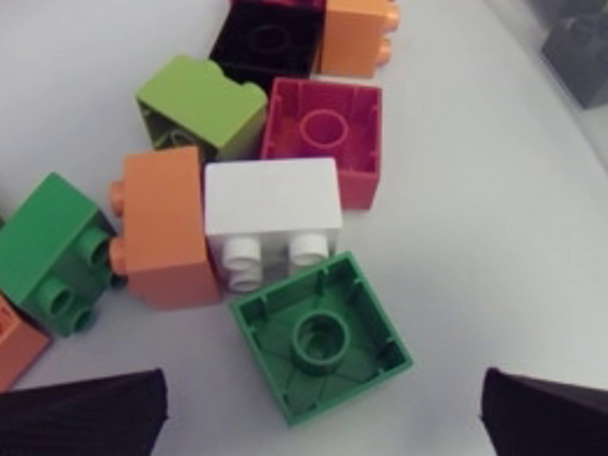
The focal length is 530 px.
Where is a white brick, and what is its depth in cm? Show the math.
Pixel: (271, 196)
Edges: (205, 227), (340, 221)
Apparent size = √((340 − 205)² + (227 − 221)²) = 135 px
Actual size ≈ 3.1 cm
Depth = focal length × actual size / apparent size = 530 × 3.1 / 135 = 12.2 cm
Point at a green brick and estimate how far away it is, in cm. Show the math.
Pixel: (313, 322)
Edges: (292, 277), (351, 396)
Apparent size = √((351 − 292)² + (396 − 277)²) = 133 px
Actual size ≈ 3.2 cm
Depth = focal length × actual size / apparent size = 530 × 3.2 / 133 = 12.8 cm
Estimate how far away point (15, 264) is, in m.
0.111
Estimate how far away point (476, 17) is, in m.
0.199
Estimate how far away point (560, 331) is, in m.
0.148
